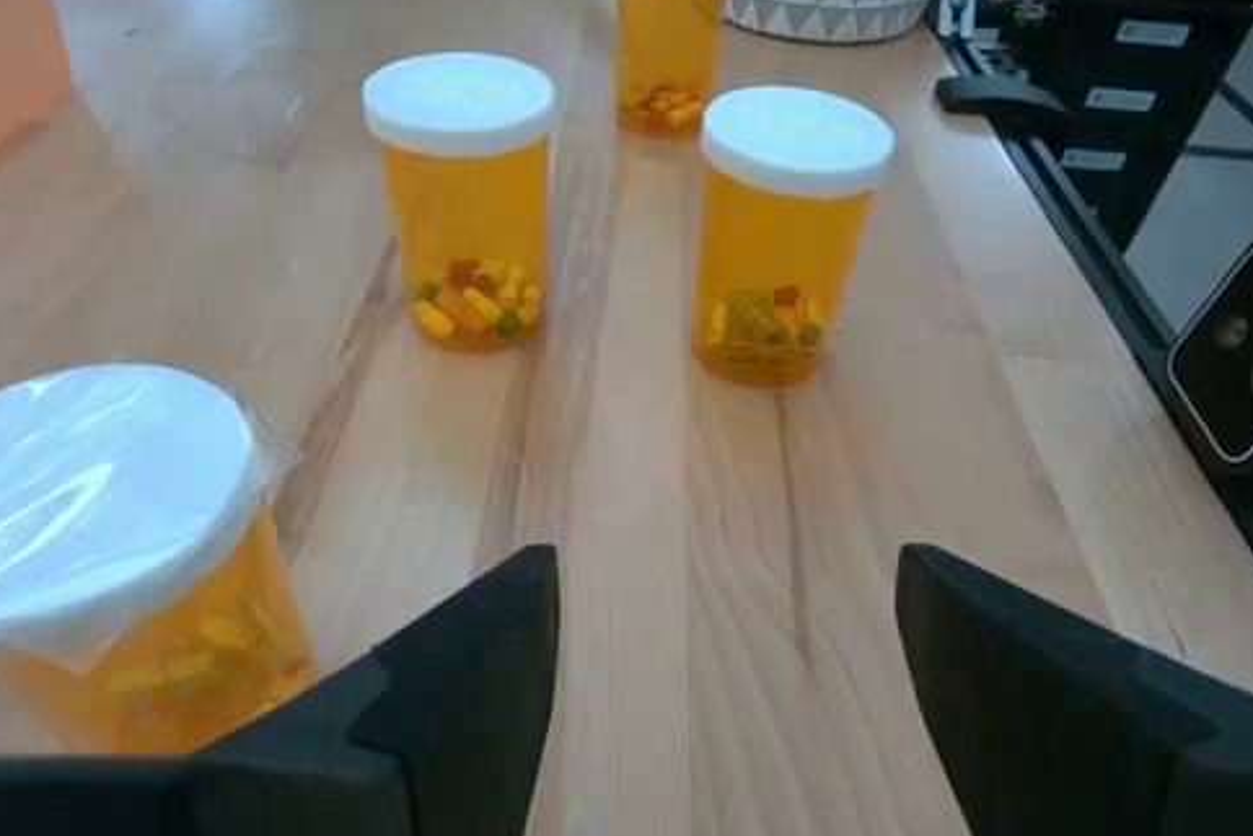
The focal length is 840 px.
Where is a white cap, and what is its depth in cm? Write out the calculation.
Pixel: (790, 135)
Opposite edges: (705, 126), (889, 157)
Size in the image = √((889 - 705)² + (157 - 126)²) = 187 px
Actual size ≈ 4.2 cm
Distance = focal length × actual size / size in the image = 840 × 4.2 / 187 = 18.9 cm
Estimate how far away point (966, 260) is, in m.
0.283
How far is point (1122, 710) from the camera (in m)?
0.064
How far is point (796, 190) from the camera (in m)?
0.185
